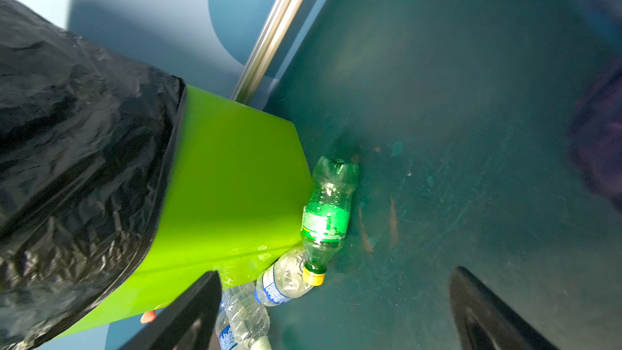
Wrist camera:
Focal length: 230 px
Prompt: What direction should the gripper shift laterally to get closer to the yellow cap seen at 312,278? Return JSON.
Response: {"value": "left"}

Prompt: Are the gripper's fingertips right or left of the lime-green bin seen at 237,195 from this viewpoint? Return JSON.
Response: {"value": "right"}

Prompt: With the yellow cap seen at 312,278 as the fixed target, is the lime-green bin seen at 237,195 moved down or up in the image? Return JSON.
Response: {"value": "down"}

